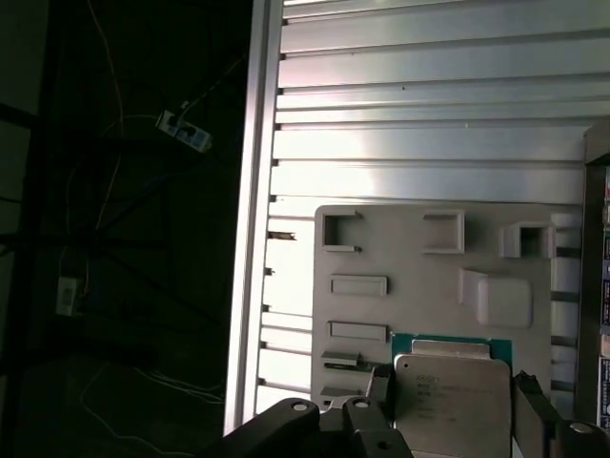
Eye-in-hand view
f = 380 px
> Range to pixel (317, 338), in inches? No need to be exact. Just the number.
14
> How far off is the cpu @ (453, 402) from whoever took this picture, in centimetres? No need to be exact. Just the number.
15
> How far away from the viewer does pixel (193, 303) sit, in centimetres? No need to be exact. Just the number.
126
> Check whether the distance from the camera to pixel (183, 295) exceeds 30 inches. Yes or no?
Yes.
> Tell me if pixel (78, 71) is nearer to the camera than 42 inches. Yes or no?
No.
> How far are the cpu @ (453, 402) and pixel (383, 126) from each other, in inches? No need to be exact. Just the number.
11
